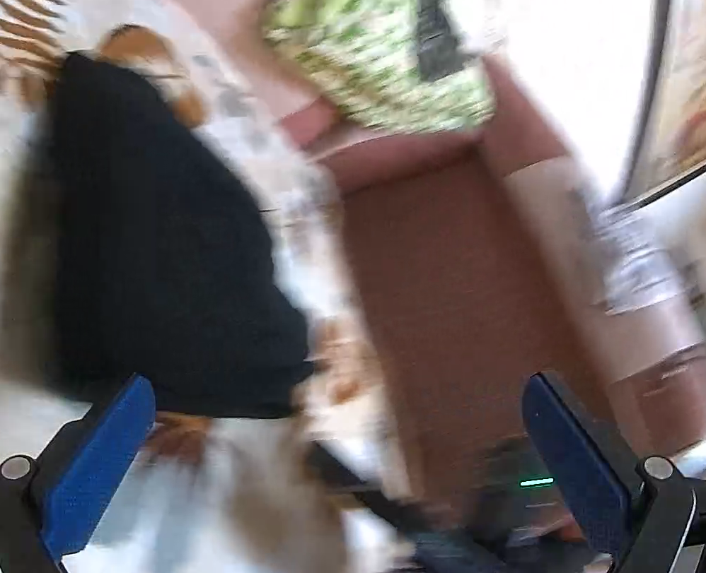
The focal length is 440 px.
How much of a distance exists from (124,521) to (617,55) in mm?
1590

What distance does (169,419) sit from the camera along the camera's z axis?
0.647 ft

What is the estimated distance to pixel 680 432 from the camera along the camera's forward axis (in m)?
0.487

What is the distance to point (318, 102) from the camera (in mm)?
658

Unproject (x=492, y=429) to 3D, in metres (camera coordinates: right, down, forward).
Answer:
(0.212, 0.222, 0.619)

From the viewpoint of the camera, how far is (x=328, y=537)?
28.2 cm

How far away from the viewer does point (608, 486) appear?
0.221 ft

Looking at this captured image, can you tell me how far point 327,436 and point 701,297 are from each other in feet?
12.136

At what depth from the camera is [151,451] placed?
6.87 inches

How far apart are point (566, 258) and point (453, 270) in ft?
0.664

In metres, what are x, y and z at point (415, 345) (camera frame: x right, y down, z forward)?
(0.103, 0.099, 0.712)

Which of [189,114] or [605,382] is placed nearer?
[189,114]

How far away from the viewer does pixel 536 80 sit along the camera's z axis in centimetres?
112.7

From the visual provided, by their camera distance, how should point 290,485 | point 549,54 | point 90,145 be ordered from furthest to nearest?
point 549,54 > point 290,485 > point 90,145

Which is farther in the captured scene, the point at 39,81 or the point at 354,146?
the point at 354,146

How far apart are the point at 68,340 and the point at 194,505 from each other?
10.3 cm

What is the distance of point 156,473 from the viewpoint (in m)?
0.170

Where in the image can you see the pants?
[163, 243]
